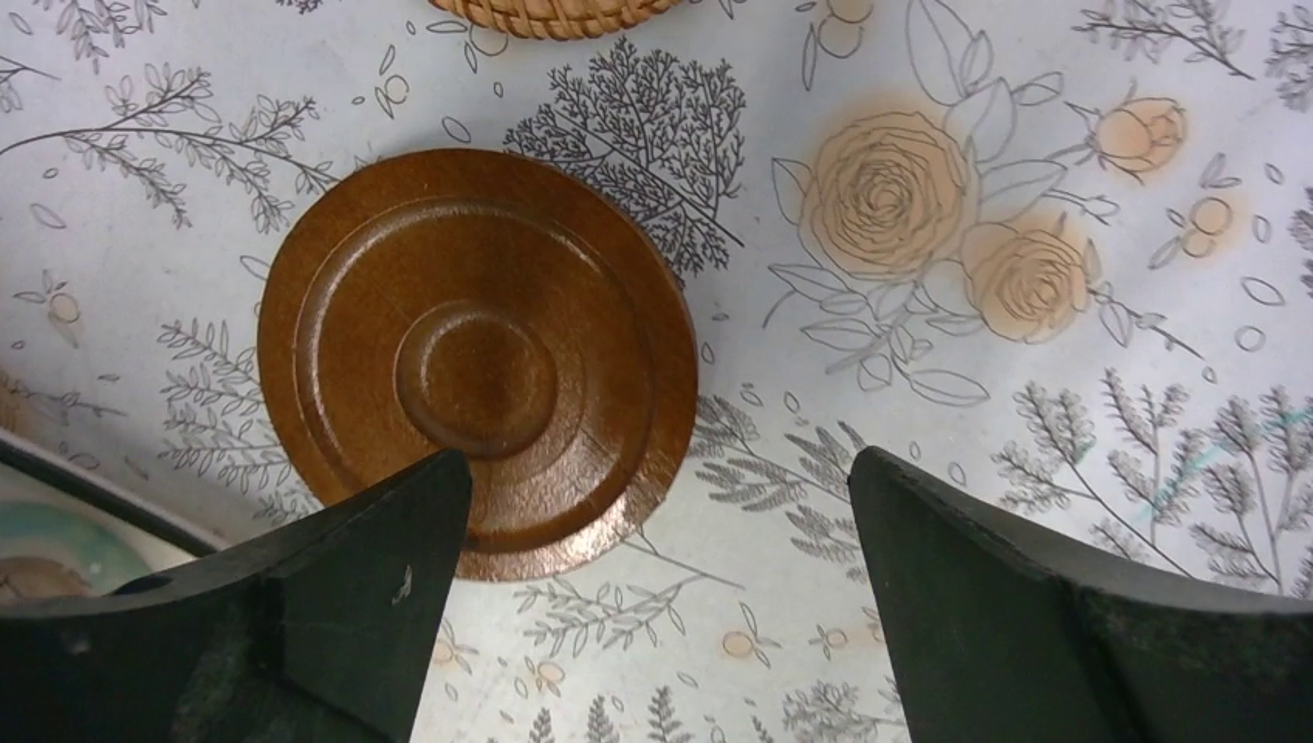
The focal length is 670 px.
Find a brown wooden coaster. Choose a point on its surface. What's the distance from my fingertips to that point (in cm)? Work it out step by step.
Where the fingertips would meet: pixel (659, 461), depth ≈ 14.9 cm
Brown wooden coaster: pixel (476, 328), depth ≈ 16.5 cm
Forward = object depth - fingertip depth = 16.5 - 14.9 = 1.6 cm
Right of the fingertips ≈ -4.5 cm
Down from the fingertips ≈ -3.1 cm
Straight-line distance = sqrt(forward^2 + right^2 + down^2) = sqrt(1.6^2 + (-4.5)^2 + (-3.1)^2) = 5.7 cm
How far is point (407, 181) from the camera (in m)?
0.15
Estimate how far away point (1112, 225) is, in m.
0.15
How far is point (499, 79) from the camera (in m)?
0.15
